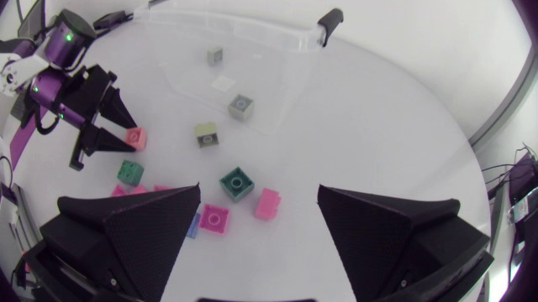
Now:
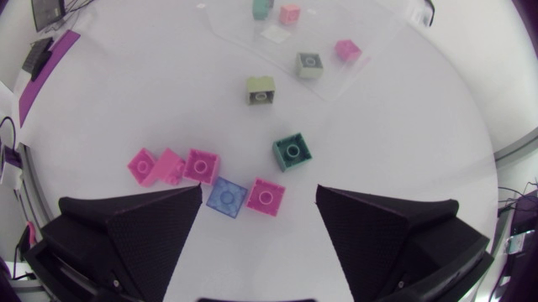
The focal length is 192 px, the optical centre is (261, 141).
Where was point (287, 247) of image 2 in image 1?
[242, 262]
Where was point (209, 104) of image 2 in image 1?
[169, 149]
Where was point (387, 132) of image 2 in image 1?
[330, 151]
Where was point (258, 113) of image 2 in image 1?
[208, 154]
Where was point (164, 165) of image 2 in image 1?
hidden
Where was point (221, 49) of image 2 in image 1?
[178, 103]
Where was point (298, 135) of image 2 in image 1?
[238, 169]
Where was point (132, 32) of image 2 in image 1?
hidden
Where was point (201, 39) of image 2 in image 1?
[162, 95]
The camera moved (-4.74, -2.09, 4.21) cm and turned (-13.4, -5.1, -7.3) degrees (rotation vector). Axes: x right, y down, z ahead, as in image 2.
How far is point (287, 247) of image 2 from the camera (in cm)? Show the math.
Same point in image 1: (242, 262)
Lens distortion: too large to triangulate
Depth ≈ 18.0 cm
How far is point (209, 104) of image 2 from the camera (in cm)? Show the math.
Same point in image 1: (169, 149)
Lens distortion: too large to triangulate
Depth ≈ 23.2 cm
